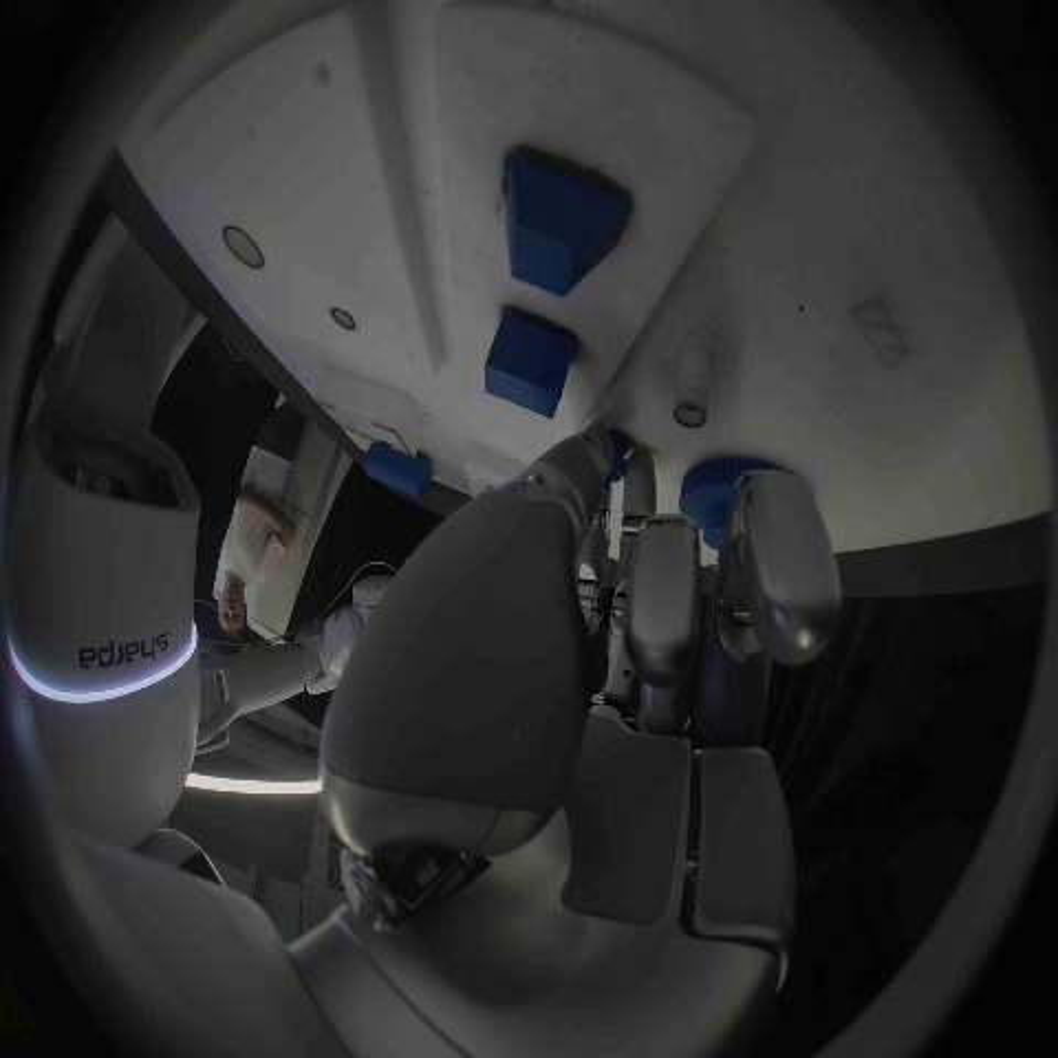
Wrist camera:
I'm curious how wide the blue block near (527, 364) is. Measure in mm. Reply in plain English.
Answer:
The blue block near (527, 364): about 20 millimeters.
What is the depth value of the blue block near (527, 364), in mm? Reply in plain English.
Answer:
73 millimeters.
